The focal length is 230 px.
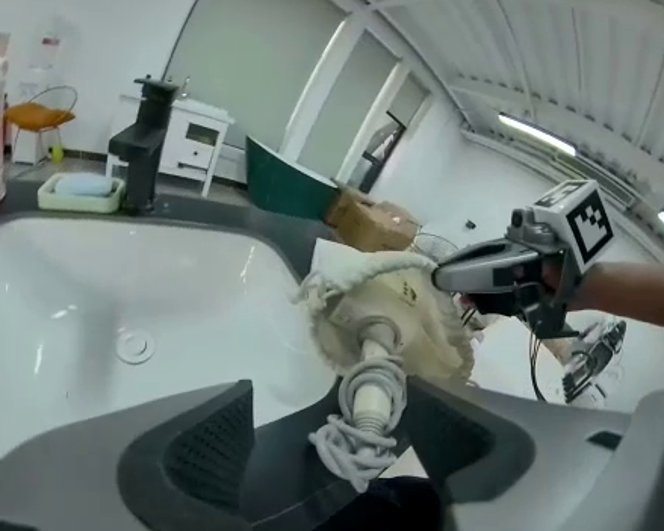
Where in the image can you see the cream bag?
(428, 318)

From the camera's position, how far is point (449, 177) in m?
4.17

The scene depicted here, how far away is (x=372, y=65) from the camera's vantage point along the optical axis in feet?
8.06

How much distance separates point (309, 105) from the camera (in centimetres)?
242.2

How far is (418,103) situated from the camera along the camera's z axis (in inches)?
124.14

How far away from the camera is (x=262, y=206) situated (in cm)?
237.3

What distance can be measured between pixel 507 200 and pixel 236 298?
460.2cm

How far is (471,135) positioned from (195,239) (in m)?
4.91

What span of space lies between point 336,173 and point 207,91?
2.03m

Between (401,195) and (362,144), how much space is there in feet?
4.38

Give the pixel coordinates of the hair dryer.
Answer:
[374, 400]

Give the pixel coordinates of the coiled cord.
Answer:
(353,445)

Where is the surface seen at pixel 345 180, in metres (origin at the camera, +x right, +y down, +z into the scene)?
(0.212, -1.322, 3.437)

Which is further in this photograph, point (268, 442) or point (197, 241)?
point (197, 241)

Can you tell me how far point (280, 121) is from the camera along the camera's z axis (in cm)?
248.6

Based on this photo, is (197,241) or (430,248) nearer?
(197,241)

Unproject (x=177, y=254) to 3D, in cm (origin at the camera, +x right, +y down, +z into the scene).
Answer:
(-22.3, -1.7, 29.3)

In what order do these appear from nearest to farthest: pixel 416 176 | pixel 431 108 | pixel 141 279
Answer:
pixel 141 279 < pixel 431 108 < pixel 416 176

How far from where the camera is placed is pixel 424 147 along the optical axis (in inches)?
141.56

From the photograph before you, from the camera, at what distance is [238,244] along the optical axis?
0.35 metres
